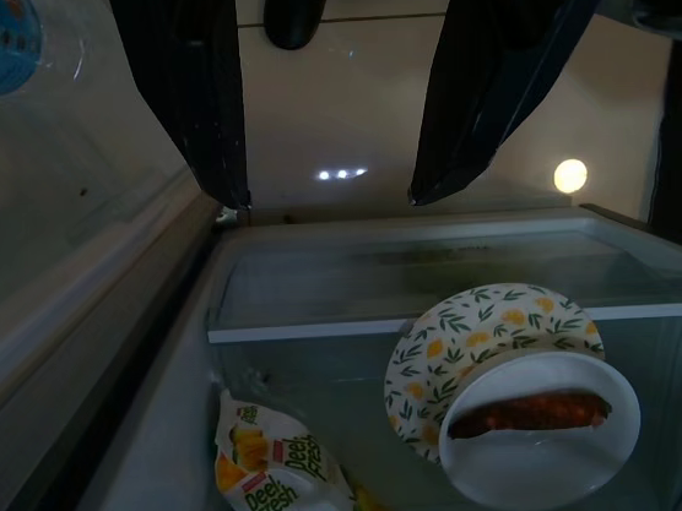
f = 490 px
> Is the bowl located at 505,469 wider than 7 inches across?
a. No b. Yes
a
> Is the snack bag located at 277,476 sitting left or right of the bowl located at 505,469 in the photo?
a. left b. right
a
